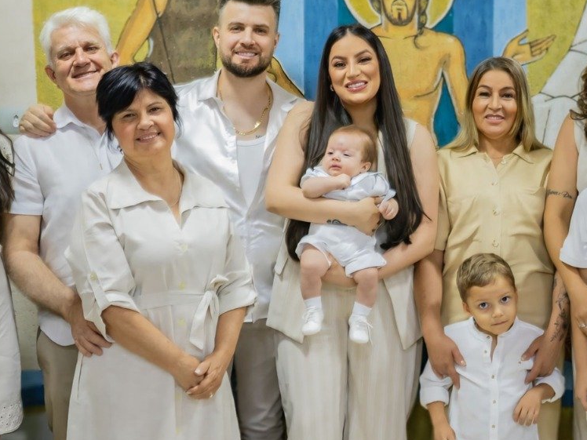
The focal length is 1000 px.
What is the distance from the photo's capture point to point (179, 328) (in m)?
2.74

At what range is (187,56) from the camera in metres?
3.56

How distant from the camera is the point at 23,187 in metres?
3.02

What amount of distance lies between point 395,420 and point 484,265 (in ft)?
1.85

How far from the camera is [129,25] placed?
356 cm

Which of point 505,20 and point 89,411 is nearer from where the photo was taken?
point 89,411

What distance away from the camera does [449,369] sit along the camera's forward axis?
3.02 m

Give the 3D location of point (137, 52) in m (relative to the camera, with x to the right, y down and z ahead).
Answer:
(-0.54, -0.58, 3.56)

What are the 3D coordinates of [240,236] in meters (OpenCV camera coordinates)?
(-0.17, 0.05, 3.17)

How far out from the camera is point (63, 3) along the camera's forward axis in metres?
3.55

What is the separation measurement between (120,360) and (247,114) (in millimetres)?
928

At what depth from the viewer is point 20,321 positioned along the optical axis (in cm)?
364

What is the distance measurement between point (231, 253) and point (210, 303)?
160mm

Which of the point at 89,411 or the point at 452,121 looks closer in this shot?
the point at 89,411

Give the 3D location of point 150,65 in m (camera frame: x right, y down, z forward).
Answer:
(-0.38, -0.41, 2.71)

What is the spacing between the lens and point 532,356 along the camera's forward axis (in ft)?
9.82

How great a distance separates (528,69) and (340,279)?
3.71 ft

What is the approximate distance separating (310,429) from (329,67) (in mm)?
1096

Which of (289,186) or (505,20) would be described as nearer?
(289,186)

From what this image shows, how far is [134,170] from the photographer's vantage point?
2766mm

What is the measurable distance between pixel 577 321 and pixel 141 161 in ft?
4.34
